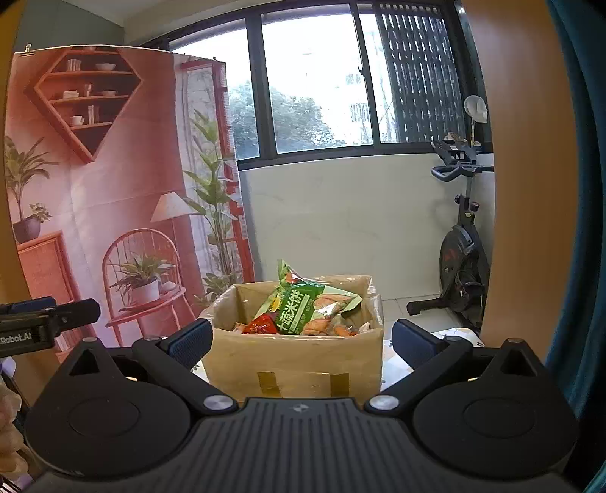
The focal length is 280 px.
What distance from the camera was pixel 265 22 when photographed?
62.88 inches

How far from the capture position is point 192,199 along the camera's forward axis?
4.388ft

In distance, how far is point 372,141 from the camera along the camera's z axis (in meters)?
1.775

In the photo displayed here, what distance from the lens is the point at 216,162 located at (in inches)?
56.97

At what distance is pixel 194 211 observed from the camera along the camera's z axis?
1.351 m

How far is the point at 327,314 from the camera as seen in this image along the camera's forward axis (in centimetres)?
49.9

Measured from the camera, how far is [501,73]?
0.386 m

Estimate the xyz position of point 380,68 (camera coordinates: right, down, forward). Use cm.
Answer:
(56.0, -127.8, 163.9)

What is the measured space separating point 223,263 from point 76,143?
3.271 ft

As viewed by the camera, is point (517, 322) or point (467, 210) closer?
point (517, 322)

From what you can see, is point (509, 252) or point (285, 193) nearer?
point (509, 252)

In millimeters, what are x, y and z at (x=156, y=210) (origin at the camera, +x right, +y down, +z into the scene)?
(-661, -180, 1170)

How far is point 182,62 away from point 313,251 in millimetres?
1419

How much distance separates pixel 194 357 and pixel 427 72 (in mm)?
2217

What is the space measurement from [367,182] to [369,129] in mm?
391

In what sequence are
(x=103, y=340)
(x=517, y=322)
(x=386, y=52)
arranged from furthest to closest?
1. (x=386, y=52)
2. (x=103, y=340)
3. (x=517, y=322)

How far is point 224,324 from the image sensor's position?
51.6cm

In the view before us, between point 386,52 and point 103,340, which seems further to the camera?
point 386,52

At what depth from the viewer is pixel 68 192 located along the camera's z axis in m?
0.808

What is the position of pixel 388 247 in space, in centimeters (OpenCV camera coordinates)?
(58.4, -1.6, 181.5)

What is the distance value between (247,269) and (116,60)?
137.4 cm

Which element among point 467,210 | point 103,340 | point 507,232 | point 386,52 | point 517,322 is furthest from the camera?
point 386,52

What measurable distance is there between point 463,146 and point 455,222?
563 mm
